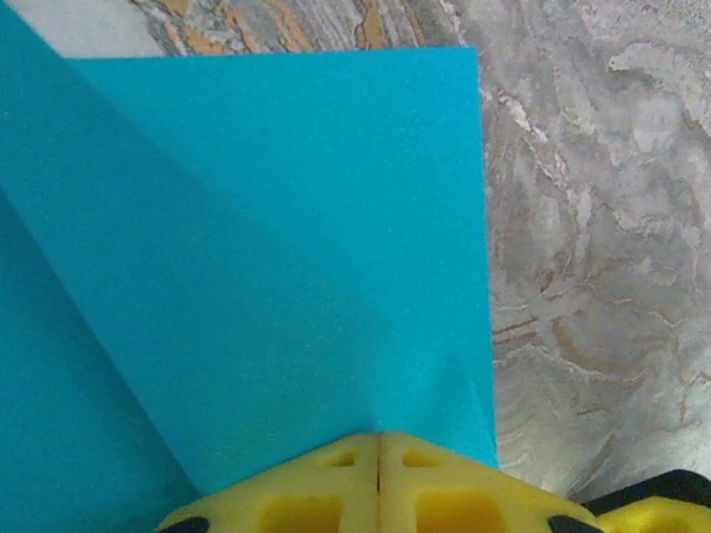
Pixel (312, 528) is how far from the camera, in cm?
The depth at pixel (312, 528) is 7.2 cm.
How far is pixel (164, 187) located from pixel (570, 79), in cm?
As the crow flies, pixel (164, 187) to pixel (570, 79) is 8.8 cm.
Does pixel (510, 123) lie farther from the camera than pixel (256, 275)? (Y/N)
Y
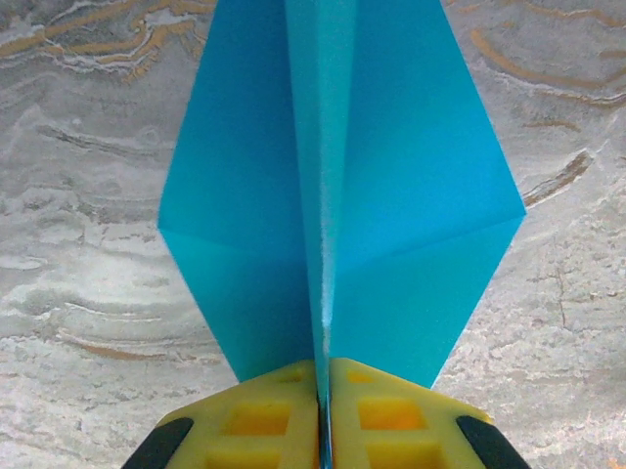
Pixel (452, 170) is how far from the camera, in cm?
The depth at pixel (452, 170) is 8.5 cm.
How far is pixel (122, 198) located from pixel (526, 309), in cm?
As the crow flies, pixel (122, 198) to pixel (526, 309) is 12.4 cm.
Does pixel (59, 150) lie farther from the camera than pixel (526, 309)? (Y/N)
N
